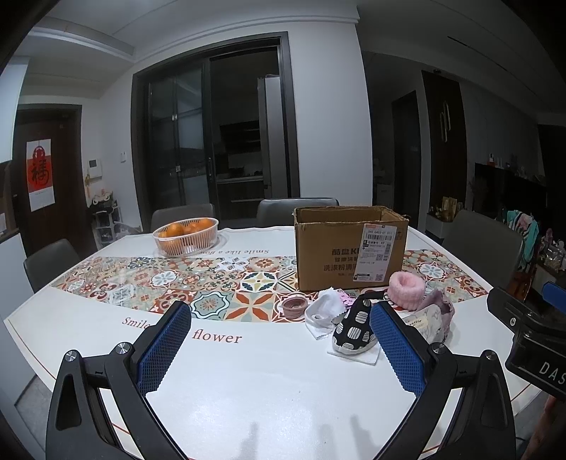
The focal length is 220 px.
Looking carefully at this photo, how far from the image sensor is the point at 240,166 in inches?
144.19

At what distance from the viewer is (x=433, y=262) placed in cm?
50.4

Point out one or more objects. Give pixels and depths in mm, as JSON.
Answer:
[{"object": "table", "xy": [269, 396], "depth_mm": 225}, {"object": "basket", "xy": [186, 239], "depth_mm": 657}]

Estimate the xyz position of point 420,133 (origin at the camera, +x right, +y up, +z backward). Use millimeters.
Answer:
(1859, 1432, -2202)

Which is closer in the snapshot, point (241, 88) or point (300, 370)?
point (300, 370)

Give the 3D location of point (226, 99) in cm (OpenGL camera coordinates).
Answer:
(-93.0, 244.7, -312.3)

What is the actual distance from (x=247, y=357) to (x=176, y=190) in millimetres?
1905

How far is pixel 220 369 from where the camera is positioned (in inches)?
10.53

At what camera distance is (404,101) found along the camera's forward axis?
237.4 cm

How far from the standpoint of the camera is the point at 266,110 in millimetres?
1624

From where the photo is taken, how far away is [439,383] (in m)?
0.045

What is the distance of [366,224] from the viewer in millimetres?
386

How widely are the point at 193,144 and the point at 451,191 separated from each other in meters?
3.031

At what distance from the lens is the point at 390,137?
10.374ft

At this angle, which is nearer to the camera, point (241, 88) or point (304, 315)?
point (304, 315)

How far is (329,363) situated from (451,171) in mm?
2951

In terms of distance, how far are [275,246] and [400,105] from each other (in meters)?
3.396
